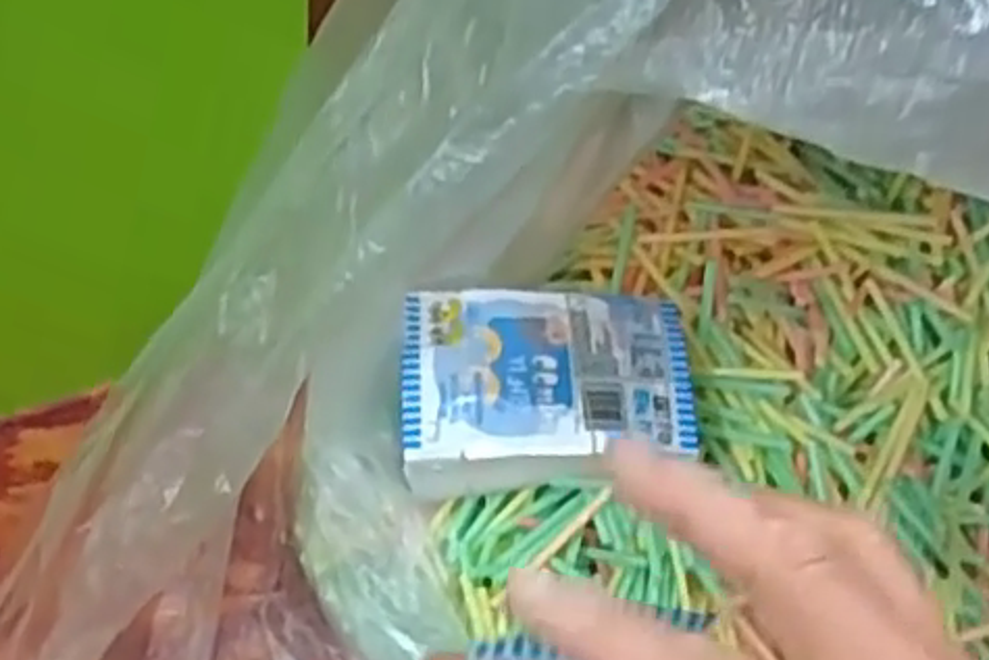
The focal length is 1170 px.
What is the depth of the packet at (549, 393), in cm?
43.3
